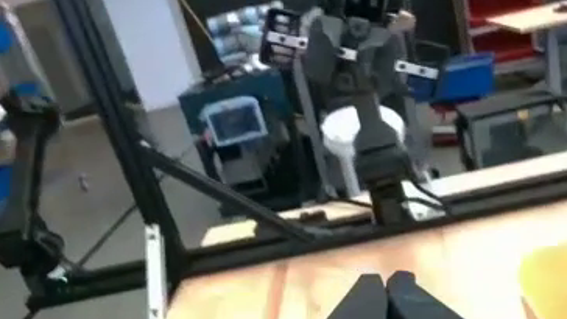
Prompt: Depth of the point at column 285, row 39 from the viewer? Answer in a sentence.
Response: The distance from the camera to the point at column 285, row 39 is 0.51 m.

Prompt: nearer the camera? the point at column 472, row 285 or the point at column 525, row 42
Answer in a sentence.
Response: Of the two, the point at column 472, row 285 and the point at column 525, row 42, the one nearest the camera is the point at column 472, row 285.

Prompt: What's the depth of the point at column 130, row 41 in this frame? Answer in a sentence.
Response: In camera coordinates, the point at column 130, row 41 has a depth of 5.50 m.

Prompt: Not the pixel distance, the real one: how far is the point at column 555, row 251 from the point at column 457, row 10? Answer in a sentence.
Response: The segment joining the point at column 555, row 251 and the point at column 457, row 10 has a length of 4.11 m.

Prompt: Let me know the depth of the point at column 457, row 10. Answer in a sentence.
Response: The camera is separated from the point at column 457, row 10 by 4.16 m.

